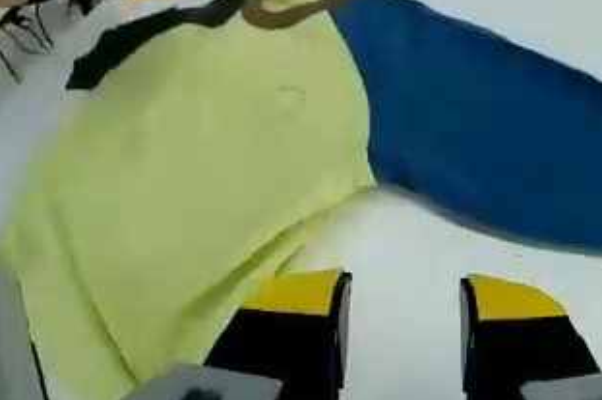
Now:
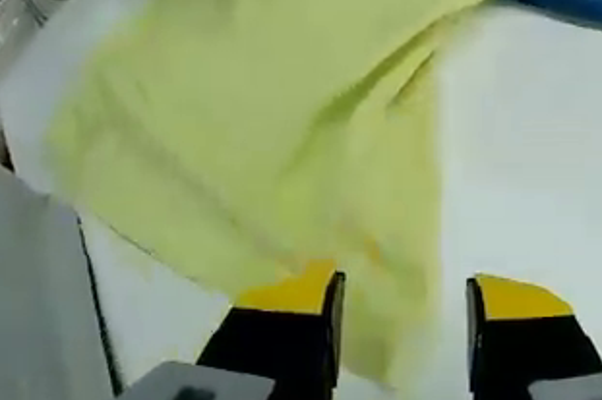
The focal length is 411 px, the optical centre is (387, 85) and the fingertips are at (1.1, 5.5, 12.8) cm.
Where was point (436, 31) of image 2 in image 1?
[303, 229]
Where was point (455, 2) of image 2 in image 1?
[327, 195]
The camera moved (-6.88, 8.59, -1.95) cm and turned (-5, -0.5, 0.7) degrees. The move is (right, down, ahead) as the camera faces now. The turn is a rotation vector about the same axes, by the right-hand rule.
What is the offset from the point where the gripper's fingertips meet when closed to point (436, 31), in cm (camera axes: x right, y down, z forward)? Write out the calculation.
Same point in image 1: (303, 229)
Lens distortion: small
Without the rotation = (303, 229) rotated by (5, 0.5, -0.7) degrees = (310, 191)
Parallax in y = 191 - 31 = 160 px
Pixels from centre = 191 - 85 = 106 px
Depth = (focal length × move down - pixels from centre × move ahead) / parallax = (411 × 8.59 - 106 × (-1.95)) / 160 = (3530.49 - (-206.7)) / 160 = 3737.19 / 160 = 23.4 cm
Right of the camera = (x - centre x) × depth / focal length = (436 - 387) × 23.4 / 411 = 2.8 cm
Down from the camera = (y - centre y) × depth / focal length = (31 - 85) × 23.4 / 411 = -3.1 cm
Offset = (right, down, depth) - fingertips = (2.8, -3.1, 23.4) - (1.1, 5.5, 12.8) = (1.7, -8.6, 10.6) cm
Between the fingers? no
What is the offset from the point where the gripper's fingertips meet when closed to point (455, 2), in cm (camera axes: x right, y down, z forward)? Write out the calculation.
Same point in image 1: (327, 195)
Lens distortion: small
Without the rotation = (327, 195) rotated by (5, 0.5, -0.7) degrees = (333, 158)
Parallax in y = 158 - 2 = 156 px
Pixels from centre = 158 - 85 = 73 px
Depth = (focal length × move down - pixels from centre × move ahead) / parallax = (411 × 8.59 - 73 × (-1.95)) / 156 = (3530.49 - (-142.35)) / 156 = 3672.84 / 156 = 23.5 cm
Right of the camera = (x - centre x) × depth / focal length = (455 - 387) × 23.5 / 411 = 3.9 cm
Down from the camera = (y - centre y) × depth / focal length = (2 - 85) × 23.5 / 411 = -4.7 cm
Offset = (right, down, depth) - fingertips = (3.9, -4.7, 23.5) - (1.1, 5.5, 12.8) = (2.8, -10.2, 10.7) cm
Between the fingers? no
